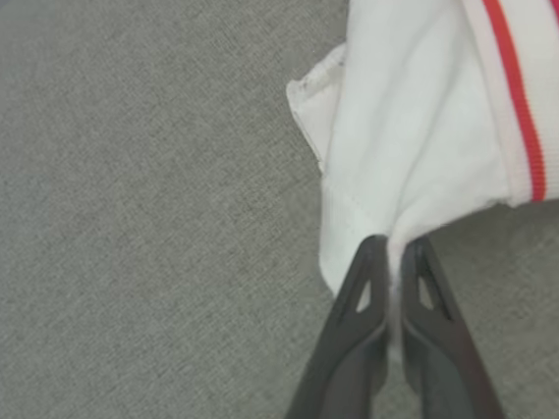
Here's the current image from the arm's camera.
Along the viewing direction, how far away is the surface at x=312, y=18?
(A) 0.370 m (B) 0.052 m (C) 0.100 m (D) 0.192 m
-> D
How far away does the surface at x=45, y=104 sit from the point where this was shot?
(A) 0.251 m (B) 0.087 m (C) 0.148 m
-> A
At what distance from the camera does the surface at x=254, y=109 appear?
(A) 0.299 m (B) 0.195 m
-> B
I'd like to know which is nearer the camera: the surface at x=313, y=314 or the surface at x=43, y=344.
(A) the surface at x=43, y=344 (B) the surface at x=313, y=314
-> B
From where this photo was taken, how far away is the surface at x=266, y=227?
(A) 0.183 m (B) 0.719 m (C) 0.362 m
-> A
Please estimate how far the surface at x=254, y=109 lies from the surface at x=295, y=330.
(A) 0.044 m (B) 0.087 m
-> B
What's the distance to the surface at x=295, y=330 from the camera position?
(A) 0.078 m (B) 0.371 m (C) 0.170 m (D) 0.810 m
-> C
